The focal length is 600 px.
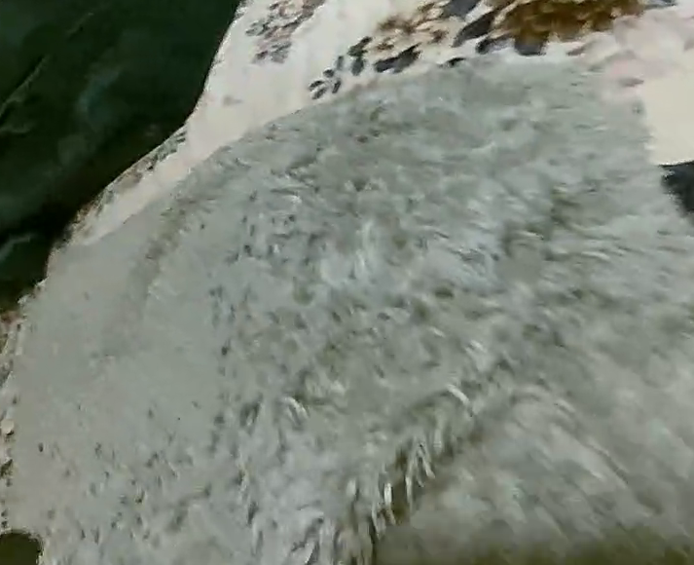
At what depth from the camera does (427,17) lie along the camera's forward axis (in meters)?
0.531

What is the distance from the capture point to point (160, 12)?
2.766 feet

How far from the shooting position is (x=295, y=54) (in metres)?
0.659

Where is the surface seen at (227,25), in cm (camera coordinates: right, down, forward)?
(-20.8, -40.6, 86.6)

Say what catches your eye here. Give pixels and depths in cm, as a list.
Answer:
- dark green garment (99, 32): 83.7 cm

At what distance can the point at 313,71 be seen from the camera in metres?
0.610

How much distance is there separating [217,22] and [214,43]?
0.047m

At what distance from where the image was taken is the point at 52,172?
83.0 centimetres

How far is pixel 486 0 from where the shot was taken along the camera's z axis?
1.603ft

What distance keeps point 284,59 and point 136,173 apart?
26.5cm

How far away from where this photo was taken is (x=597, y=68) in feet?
1.248

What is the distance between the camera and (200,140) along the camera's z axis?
70.5cm

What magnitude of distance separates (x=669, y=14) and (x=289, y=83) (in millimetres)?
392

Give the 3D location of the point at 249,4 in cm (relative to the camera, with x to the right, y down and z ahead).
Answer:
(-17.5, -43.3, 84.8)
